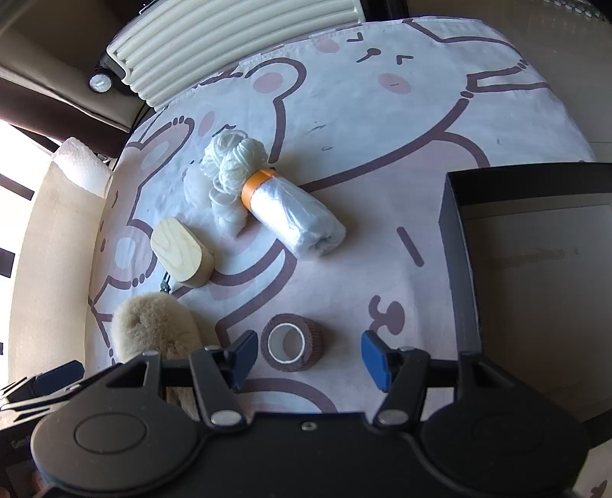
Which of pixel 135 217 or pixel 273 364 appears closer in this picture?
pixel 273 364

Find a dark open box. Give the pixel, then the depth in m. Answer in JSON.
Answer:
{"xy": [536, 268], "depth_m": 0.170}

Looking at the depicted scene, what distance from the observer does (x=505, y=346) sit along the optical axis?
0.165 meters

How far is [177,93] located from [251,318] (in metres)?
0.442

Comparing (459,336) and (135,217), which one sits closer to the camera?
(459,336)

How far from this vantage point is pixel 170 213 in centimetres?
32.2

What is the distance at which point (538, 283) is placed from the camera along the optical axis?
0.547 feet

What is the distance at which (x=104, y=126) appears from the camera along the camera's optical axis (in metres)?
0.413

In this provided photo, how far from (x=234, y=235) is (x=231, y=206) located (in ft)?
0.108

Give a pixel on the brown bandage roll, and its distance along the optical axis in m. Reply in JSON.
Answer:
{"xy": [293, 341], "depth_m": 0.213}

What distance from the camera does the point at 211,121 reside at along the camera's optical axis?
353 millimetres

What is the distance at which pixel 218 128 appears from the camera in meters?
0.340

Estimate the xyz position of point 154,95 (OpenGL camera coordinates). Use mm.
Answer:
(-292, 315, -398)

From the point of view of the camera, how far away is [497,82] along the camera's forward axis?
0.725ft

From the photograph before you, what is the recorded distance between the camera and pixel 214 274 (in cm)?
27.0

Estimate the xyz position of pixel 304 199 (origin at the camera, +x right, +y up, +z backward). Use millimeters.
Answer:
(-5, 50, -212)

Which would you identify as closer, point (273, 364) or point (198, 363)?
point (198, 363)

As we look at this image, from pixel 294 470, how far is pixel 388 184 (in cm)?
22.9

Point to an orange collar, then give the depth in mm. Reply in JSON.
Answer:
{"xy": [256, 185], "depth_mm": 229}

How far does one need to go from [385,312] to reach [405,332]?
2.1 centimetres
